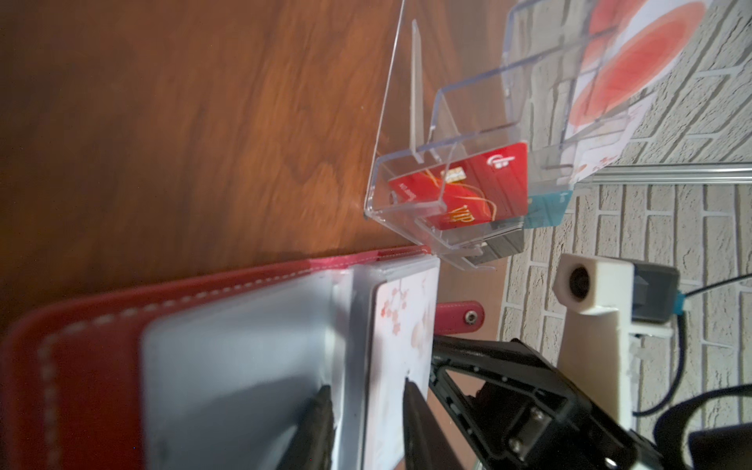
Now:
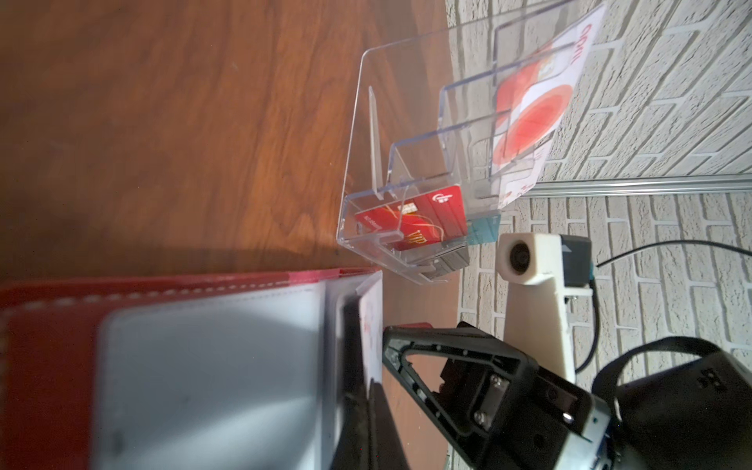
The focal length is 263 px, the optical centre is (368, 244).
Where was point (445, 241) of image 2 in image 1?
[497, 221]
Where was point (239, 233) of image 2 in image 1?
[237, 170]
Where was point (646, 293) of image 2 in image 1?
[748, 306]
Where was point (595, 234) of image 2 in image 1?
[684, 229]
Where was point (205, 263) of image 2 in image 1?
[189, 199]
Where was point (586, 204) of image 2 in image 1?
[675, 193]
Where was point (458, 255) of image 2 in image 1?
[506, 241]
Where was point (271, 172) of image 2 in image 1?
[283, 101]
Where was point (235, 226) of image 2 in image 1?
[232, 160]
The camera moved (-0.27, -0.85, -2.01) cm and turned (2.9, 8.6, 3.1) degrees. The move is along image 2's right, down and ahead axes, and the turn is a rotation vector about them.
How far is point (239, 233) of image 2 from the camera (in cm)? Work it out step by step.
In image 1: (237, 170)
Lens distortion: small
Without the rotation = (237, 170) rotated by (-2.9, -8.6, -3.1) degrees = (182, 187)
Disparity in x = 182 - 239 = -57 px
Pixels from centre = 182 - 368 = -186 px
Depth = (focal length · move right - pixels from centre · move ahead) / disparity = (263 · (-0.27) - (-186) · (-2.01)) / (-57) = (-71.01 - 373.86) / (-57) = -444.87 / (-57) = 7.8 cm
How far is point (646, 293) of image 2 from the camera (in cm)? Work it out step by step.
In image 1: (748, 306)
Lens distortion: small
Without the rotation = (748, 306) rotated by (-2.9, -8.6, -3.1) degrees = (653, 292)
Disparity in x = 653 - 646 = 7 px, too small to triangulate
Estimated depth ≈ 65.9 cm
